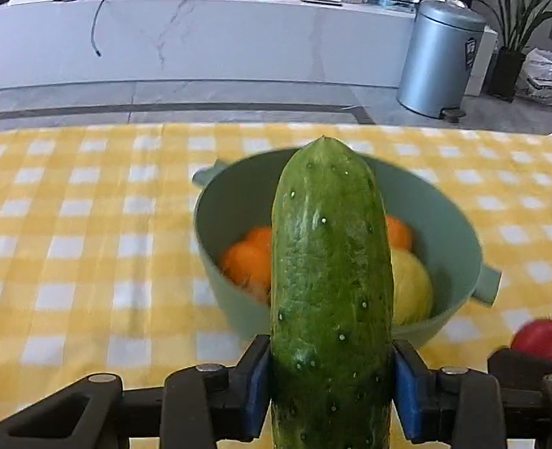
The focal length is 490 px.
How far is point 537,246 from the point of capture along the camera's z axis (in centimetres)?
45.4

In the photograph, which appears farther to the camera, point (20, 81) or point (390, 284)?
point (20, 81)

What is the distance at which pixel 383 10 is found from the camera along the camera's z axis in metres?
1.699

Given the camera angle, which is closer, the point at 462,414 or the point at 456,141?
the point at 462,414

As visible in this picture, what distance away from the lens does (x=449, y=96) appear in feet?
5.333

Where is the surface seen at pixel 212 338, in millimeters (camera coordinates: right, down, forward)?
(-45, 78, 330)

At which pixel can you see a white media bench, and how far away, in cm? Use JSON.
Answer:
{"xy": [138, 37], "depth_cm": 154.0}

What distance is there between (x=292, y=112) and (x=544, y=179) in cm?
107.7

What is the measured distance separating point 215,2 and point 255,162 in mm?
1363

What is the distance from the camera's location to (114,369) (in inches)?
11.82

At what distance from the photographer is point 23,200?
0.429 m

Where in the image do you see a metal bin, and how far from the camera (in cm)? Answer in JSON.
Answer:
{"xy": [440, 56], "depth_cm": 154.5}

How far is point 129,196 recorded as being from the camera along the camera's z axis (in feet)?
1.475

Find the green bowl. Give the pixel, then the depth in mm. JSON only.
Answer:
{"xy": [457, 247], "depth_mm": 339}

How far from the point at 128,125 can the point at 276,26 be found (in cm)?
121.4

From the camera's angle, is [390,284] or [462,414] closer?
[462,414]

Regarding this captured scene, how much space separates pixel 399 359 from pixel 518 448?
0.225 m

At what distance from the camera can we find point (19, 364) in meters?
0.291

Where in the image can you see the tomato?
[543, 339]

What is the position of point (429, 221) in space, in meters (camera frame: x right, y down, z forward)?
(0.119, -0.002, 0.371)

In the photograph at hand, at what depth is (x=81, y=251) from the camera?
1.267 feet

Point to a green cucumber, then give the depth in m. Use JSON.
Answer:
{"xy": [332, 293], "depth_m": 0.122}
